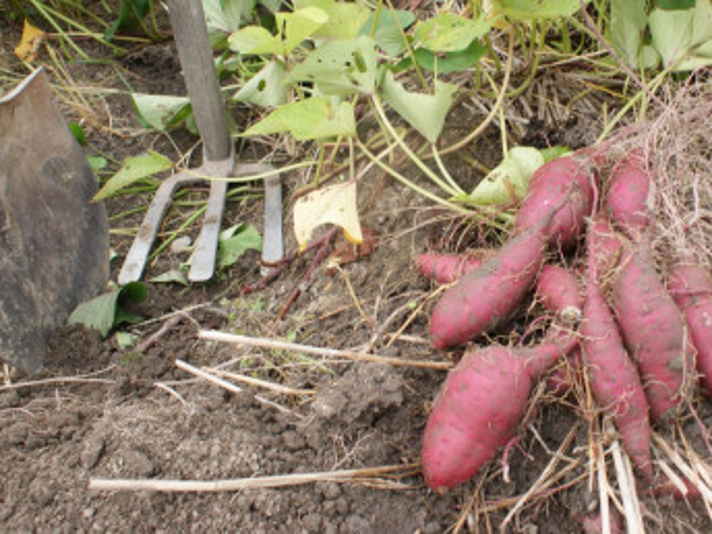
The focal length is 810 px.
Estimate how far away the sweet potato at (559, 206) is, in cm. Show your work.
Edges: (582, 156), (546, 240)
True size ~ 11.1 cm
Size in pixels = sqrt((582 - 546)**2 + (240 - 156)**2) = 91 px
Depth = focal length * true size / size in pixels = 810 * 11.1 / 91 = 98.8 cm
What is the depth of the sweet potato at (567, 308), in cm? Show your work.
Edges: (556, 264), (571, 386)
True size ~ 13.7 cm
Size in pixels = sqrt((571 - 556)**2 + (386 - 264)**2) = 123 px
Depth = focal length * true size / size in pixels = 810 * 13.7 / 123 = 90.2 cm
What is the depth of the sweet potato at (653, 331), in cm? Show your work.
Edges: (625, 251), (681, 404)
True size ~ 17.2 cm
Size in pixels = sqrt((681 - 625)**2 + (404 - 251)**2) = 163 px
Depth = focal length * true size / size in pixels = 810 * 17.2 / 163 = 85.5 cm
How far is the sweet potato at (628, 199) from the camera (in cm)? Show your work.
Edges: (633, 154), (631, 235)
True size ~ 9.8 cm
Size in pixels = sqrt((633 - 631)**2 + (235 - 154)**2) = 81 px
Depth = focal length * true size / size in pixels = 810 * 9.8 / 81 = 98.0 cm
